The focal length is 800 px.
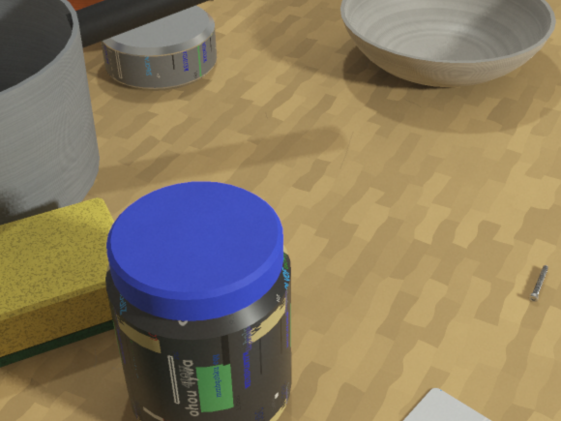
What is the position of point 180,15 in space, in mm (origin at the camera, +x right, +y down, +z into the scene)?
(-75, -145, 597)

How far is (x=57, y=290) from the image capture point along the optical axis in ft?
1.246

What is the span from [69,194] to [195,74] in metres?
0.157

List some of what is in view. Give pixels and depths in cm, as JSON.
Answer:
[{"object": "bowl", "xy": [446, 24], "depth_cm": 63.8}, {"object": "jar", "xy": [202, 314], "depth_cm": 29.2}, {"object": "sponge", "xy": [10, 291], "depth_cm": 38.0}, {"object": "bolt", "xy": [538, 285], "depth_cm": 42.1}]

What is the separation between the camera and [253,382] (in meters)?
0.324

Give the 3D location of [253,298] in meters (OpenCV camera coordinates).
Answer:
(-0.010, 0.033, 0.300)

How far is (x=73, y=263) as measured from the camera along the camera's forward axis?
39.4 centimetres

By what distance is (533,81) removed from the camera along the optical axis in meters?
0.585

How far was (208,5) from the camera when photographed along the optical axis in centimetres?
68.9

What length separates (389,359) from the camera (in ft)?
1.274

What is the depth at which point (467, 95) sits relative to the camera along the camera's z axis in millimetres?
572

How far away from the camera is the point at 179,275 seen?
294 millimetres
